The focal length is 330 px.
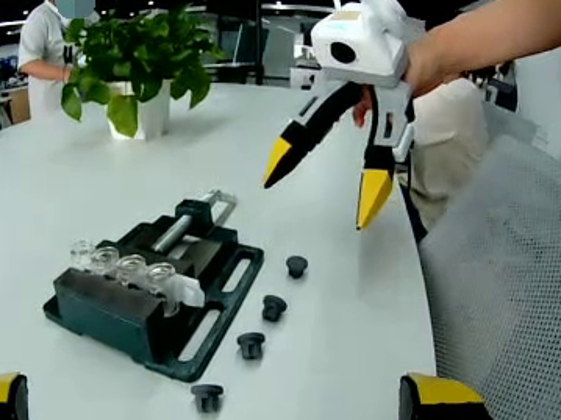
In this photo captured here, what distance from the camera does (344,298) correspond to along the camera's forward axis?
0.881 feet

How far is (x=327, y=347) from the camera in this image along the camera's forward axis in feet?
0.715

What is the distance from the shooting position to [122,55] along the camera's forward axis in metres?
0.542

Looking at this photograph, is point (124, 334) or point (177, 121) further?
point (177, 121)

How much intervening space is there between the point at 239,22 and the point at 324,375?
213.1 centimetres

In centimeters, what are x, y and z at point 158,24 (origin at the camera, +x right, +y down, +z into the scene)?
(-22.1, -38.0, 55.5)

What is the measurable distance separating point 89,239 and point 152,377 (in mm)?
192

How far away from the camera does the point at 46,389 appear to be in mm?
145

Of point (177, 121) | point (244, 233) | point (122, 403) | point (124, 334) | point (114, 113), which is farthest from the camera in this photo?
point (177, 121)

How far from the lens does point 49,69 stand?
1044 mm

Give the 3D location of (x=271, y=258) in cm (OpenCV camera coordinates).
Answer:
(-0.8, 4.5, 31.1)

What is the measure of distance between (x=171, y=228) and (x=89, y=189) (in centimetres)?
23.7

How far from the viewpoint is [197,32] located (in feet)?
1.997

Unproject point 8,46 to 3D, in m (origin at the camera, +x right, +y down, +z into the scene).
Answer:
(-4.677, -3.242, 3.961)

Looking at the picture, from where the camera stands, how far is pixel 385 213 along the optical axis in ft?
1.416

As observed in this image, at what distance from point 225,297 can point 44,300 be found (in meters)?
0.154

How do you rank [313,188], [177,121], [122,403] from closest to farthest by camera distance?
[122,403]
[313,188]
[177,121]

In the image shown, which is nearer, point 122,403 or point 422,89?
point 122,403

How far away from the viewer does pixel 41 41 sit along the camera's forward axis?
1.003 metres

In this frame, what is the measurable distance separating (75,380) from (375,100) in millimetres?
323

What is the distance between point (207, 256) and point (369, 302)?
0.466ft

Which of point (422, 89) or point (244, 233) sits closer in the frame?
point (422, 89)

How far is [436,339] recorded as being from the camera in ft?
0.847
